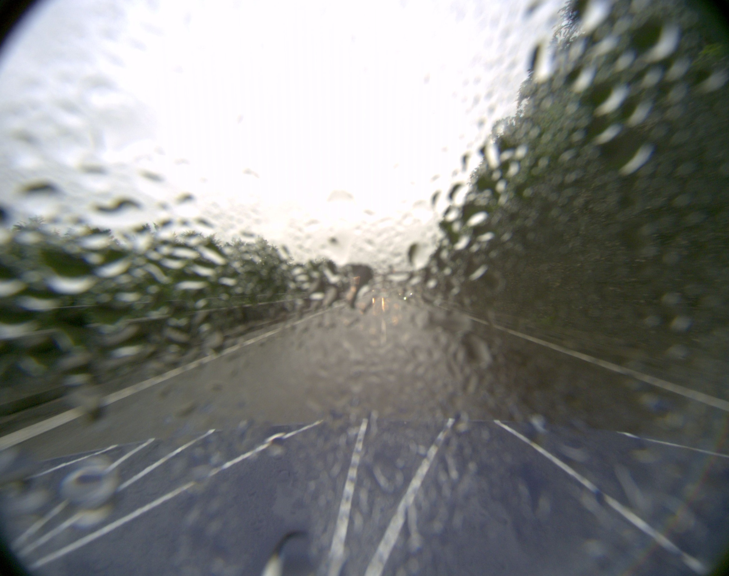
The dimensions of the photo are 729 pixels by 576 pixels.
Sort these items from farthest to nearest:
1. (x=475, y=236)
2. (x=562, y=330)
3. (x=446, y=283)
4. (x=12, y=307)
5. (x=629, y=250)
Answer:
(x=446, y=283) > (x=475, y=236) > (x=12, y=307) > (x=562, y=330) > (x=629, y=250)

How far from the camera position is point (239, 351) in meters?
6.93

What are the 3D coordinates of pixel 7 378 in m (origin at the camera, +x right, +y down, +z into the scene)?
(-5.21, 1.28, 3.72)

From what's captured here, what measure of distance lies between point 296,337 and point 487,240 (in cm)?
1370

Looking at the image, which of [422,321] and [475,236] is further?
[475,236]

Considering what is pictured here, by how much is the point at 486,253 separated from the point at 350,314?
1587 cm

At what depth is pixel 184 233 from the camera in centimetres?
3716

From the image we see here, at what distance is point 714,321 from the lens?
4425 millimetres

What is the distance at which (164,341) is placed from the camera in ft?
21.0

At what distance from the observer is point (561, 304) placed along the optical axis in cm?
818

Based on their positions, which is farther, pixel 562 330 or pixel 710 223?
pixel 562 330

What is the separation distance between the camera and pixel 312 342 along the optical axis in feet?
26.1

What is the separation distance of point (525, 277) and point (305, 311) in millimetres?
12232

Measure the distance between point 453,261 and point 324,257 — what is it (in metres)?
49.8

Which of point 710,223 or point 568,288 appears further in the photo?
point 568,288

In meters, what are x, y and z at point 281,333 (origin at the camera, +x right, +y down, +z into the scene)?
(-3.14, 1.59, 9.57)

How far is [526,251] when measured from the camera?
36.8 ft

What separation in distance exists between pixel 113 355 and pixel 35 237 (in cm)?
1935

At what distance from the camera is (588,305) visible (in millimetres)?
7109

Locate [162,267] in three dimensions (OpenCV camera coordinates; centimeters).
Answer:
(-1862, -217, 2339)

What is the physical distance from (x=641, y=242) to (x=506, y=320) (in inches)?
210

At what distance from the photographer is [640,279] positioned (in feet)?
19.3

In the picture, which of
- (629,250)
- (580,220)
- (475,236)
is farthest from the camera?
(475,236)
